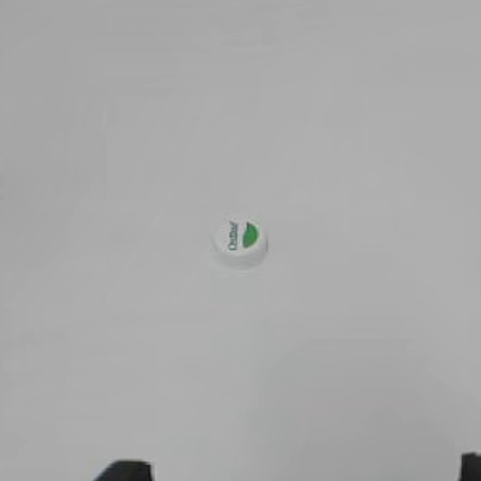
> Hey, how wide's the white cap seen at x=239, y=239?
Approximately 3 cm
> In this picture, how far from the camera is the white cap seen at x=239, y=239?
Approximately 47 cm
